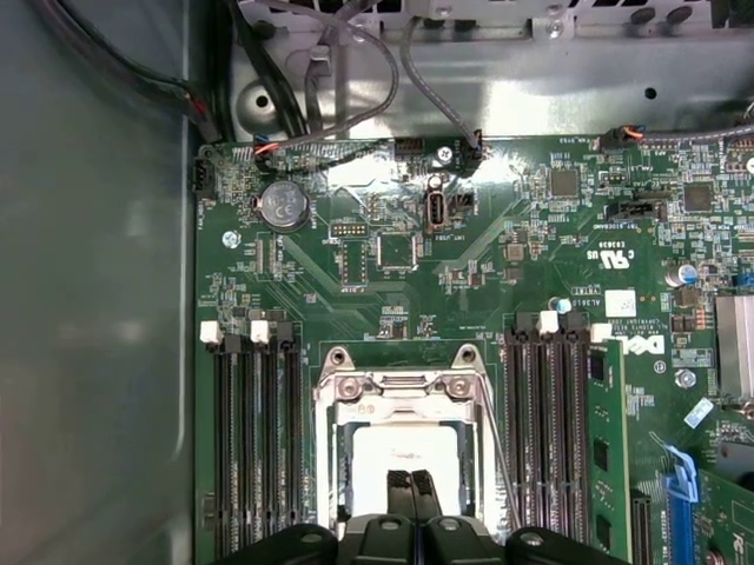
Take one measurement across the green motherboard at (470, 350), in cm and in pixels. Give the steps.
True size ≈ 22.3 cm
Endpoints: (197, 350), (718, 350)
Size in the image = 718 - 197 = 521 px
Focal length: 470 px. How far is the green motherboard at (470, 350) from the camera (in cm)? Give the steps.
Depth = focal length × true size / size in the image = 470 × 22.3 / 521 = 20.1 cm
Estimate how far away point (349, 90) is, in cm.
22.1
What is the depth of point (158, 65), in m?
0.178
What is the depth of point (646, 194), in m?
0.199
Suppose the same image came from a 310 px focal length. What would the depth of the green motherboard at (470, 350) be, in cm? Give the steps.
Depth = focal length × true size / size in the image = 310 × 22.3 / 521 = 13.3 cm
